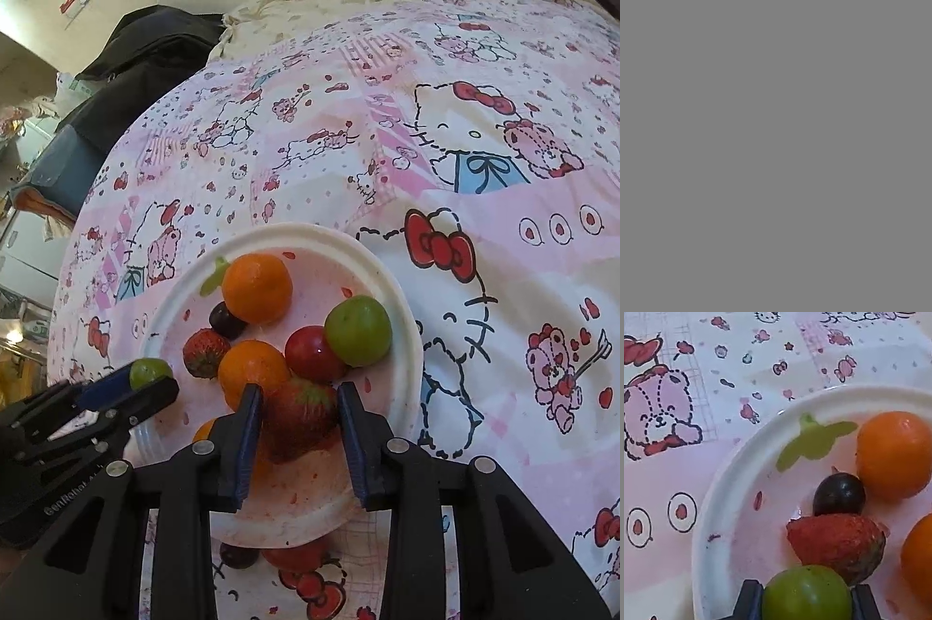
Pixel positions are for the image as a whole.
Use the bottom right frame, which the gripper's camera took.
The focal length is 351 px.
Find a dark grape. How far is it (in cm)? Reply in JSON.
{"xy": [839, 494], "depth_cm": 16.3}
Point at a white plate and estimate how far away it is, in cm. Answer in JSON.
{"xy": [711, 504], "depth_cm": 14.6}
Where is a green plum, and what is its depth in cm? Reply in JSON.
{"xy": [806, 611], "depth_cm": 10.6}
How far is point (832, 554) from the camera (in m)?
0.14
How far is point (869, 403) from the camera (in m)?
0.19
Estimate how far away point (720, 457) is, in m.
0.17
